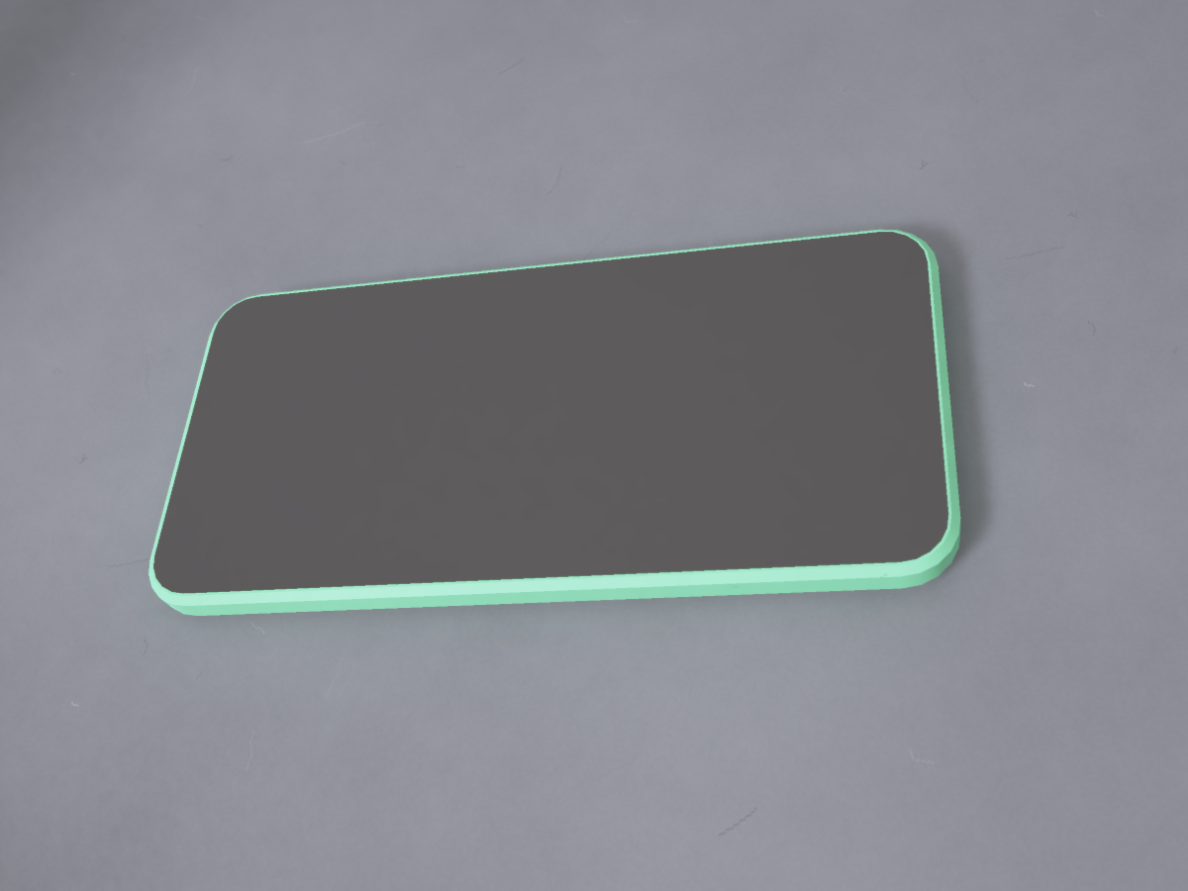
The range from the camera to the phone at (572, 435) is 25.2 centimetres.
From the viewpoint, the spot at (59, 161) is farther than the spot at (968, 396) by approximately 10.4 centimetres.
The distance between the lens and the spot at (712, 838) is 21.4 centimetres.
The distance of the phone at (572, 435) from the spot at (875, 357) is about 6.0 centimetres.
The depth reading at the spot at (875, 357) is 24.4 centimetres.
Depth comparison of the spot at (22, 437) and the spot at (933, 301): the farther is the spot at (22, 437).
